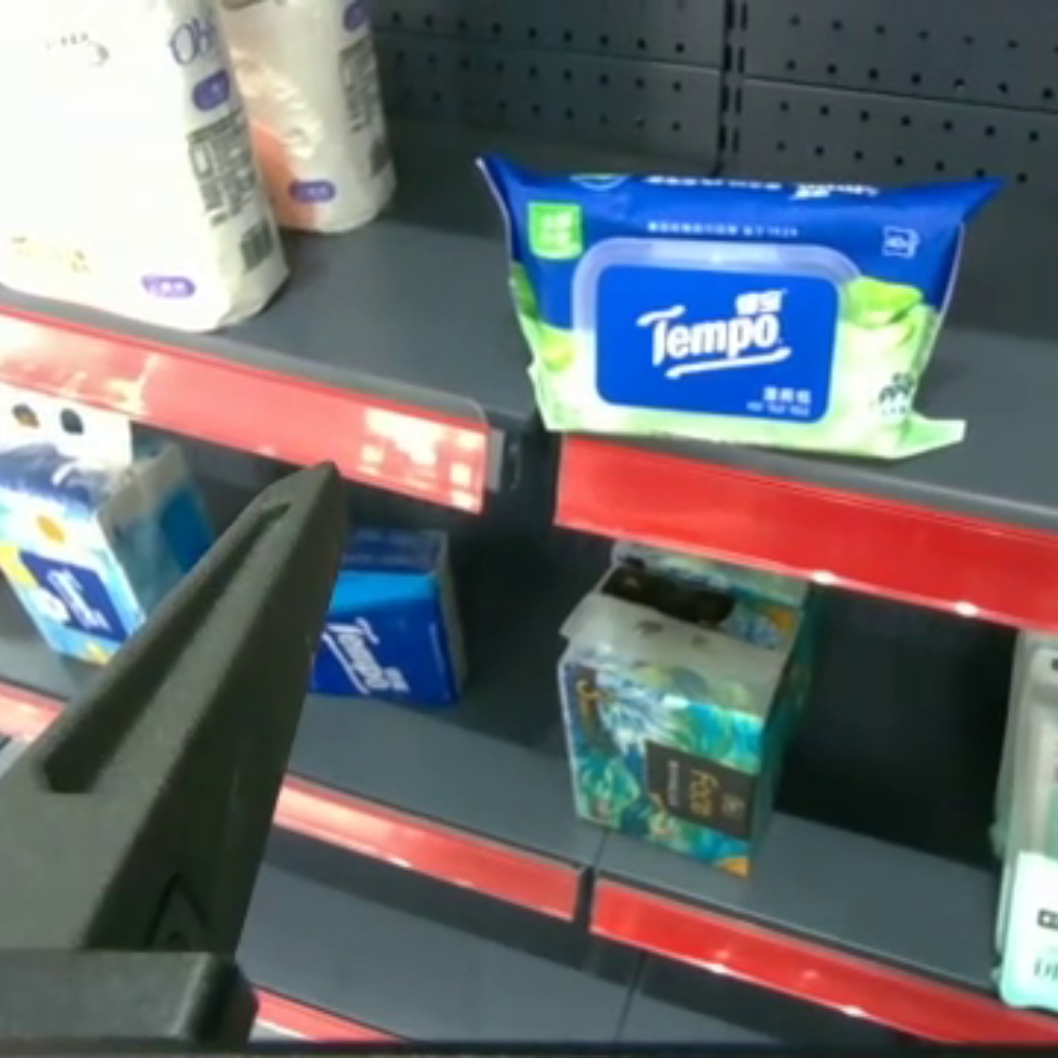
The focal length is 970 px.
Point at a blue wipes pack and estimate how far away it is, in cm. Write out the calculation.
Pixel: (724, 310)
Edges: (514, 299), (937, 320)
Apparent span = sqrt((937 - 514)^2 + (320 - 299)^2) = 424 px
Actual span ≈ 17.2 cm
Distance from the camera = focal length * actual span / apparent span = 970 * 17.2 / 424 = 39.3 cm
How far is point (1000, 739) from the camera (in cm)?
77.8
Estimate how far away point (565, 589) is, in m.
0.877
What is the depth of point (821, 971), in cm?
65.7
